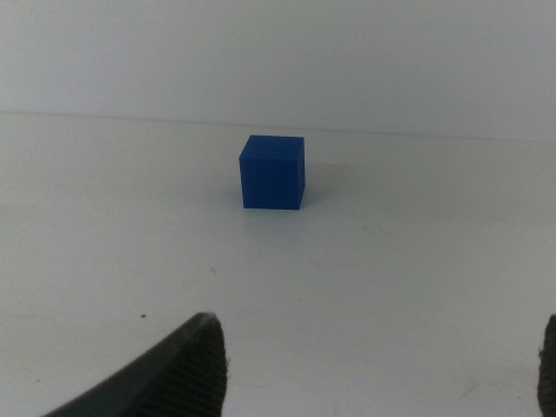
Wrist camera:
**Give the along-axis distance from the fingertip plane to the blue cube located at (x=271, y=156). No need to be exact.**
33 cm.

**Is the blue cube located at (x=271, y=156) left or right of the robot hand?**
Left.

